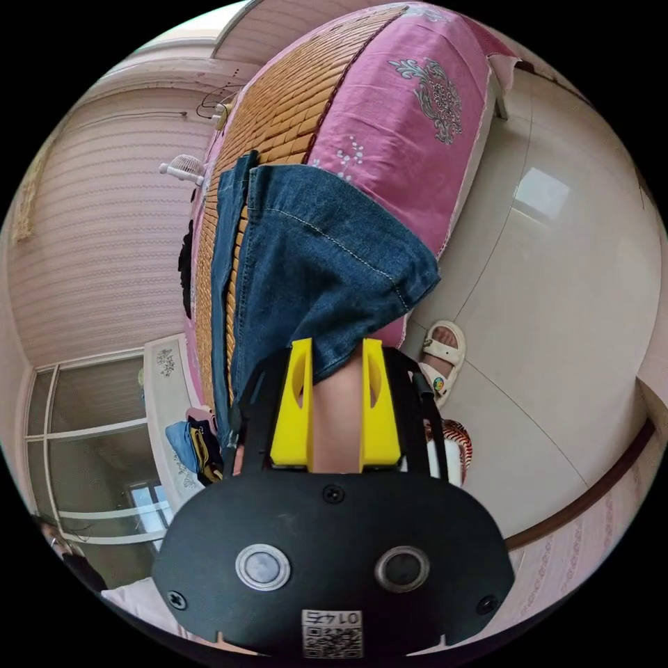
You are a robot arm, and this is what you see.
Depth difference? pixel (472, 351) vs. pixel (276, 208). [centimetres]
=> About 35.8 cm
If I'm looking through this camera, how far away is pixel (453, 424) (centimetres)?
=> About 56.2 cm
Which sits further from the lens, pixel (335, 172) or pixel (253, 209)?
=> Pixel (253, 209)
Tell me if pixel (377, 184) is beyond 6.8 cm from the camera.
=> Yes
Would pixel (364, 168) be more than 30 cm from the camera in this shot?
=> No
